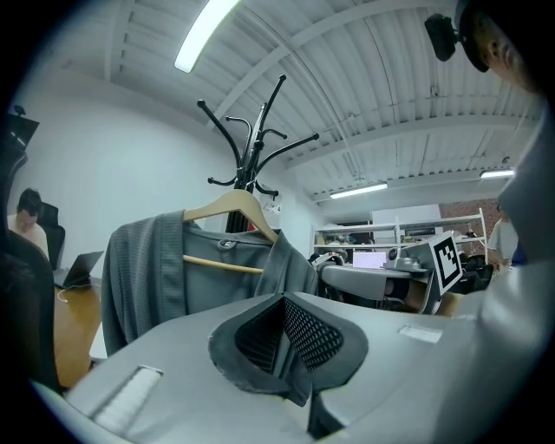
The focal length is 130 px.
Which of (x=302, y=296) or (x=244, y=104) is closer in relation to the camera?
(x=302, y=296)

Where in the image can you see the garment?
(165, 269)

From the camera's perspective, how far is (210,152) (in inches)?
58.98

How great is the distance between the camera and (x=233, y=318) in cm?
6.5

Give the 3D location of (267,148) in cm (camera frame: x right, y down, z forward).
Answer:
(-21.8, -129.3, 207.5)

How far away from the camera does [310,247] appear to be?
3103 mm

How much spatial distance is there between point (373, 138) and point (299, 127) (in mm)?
1037

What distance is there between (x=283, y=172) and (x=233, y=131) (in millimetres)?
1077

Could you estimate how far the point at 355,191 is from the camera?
2.32 meters

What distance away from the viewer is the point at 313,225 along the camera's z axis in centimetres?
335.3

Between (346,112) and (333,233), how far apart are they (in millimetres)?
2743

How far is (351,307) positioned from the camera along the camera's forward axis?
0.07m

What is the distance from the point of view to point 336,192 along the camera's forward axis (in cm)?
261.6

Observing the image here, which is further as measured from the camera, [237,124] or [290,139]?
[290,139]

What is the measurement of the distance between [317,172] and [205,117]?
87.25 inches

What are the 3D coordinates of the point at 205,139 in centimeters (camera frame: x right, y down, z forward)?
(-99.7, -113.6, 144.5)

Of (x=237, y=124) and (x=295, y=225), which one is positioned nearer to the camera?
(x=237, y=124)

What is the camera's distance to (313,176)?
9.037 feet
